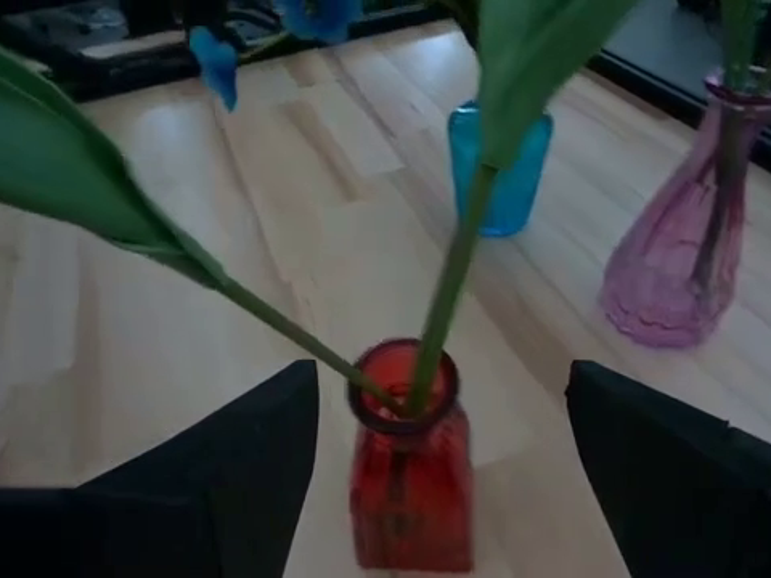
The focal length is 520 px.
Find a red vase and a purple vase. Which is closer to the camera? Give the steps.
Red vase: pixel (412, 492), depth ≈ 19.0 cm
Purple vase: pixel (669, 281), depth ≈ 27.5 cm
Compare the depths: 19.0 < 27.5
Answer: red vase
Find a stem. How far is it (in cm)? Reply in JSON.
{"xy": [418, 398], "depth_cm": 16.4}
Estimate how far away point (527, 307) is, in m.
0.328
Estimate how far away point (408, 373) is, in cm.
17.3
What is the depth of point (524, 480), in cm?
25.1
